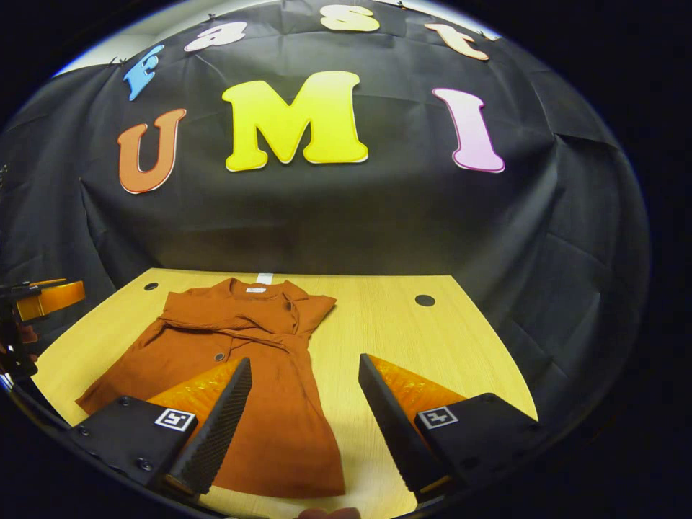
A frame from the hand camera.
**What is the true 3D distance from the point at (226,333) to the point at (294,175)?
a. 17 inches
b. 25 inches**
a

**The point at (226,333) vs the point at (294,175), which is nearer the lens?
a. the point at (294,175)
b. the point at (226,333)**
b

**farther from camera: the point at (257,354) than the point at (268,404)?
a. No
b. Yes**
b

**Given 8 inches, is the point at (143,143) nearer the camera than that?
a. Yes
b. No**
b

